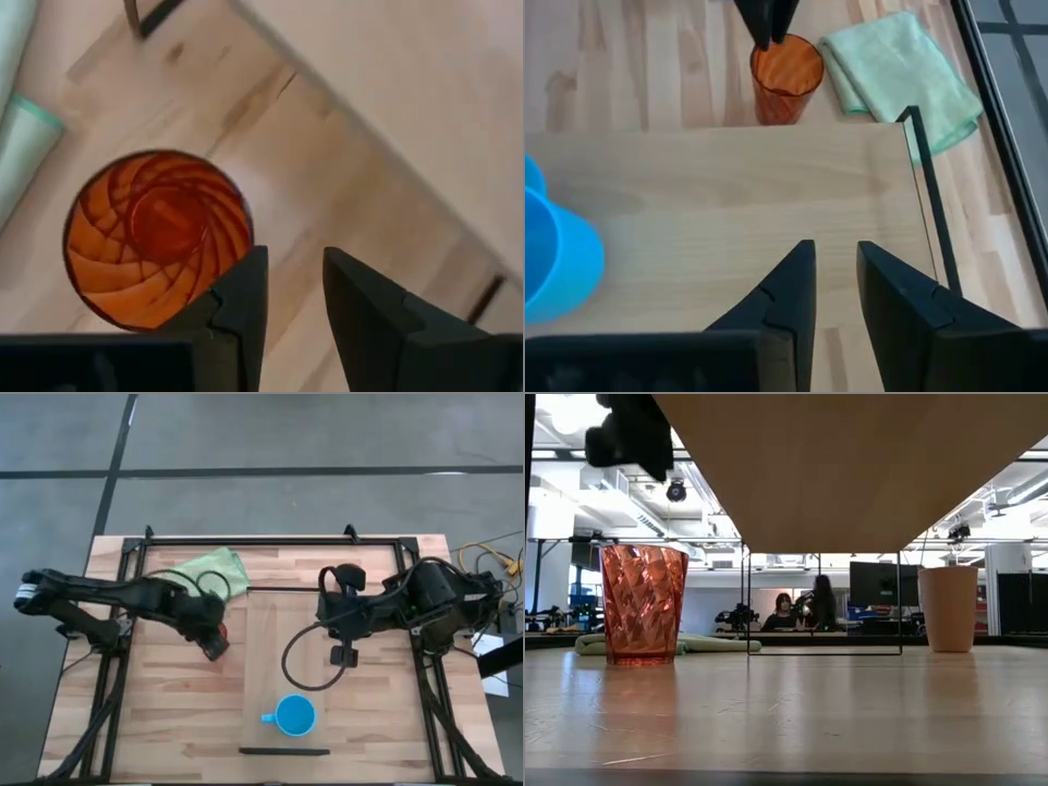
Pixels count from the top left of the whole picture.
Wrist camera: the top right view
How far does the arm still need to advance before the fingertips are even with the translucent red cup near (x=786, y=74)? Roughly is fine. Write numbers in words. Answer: sixteen inches
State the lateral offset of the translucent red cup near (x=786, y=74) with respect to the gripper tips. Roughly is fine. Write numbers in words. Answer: two inches left
